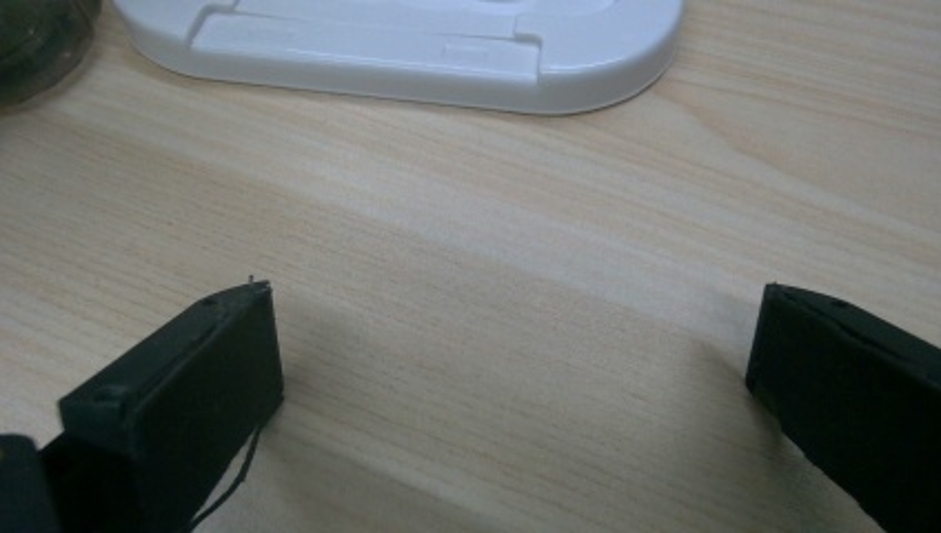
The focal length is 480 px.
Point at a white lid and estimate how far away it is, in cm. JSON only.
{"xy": [527, 56], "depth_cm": 12.5}
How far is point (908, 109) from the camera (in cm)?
13.0
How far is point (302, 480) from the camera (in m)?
0.090
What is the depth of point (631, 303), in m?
0.105
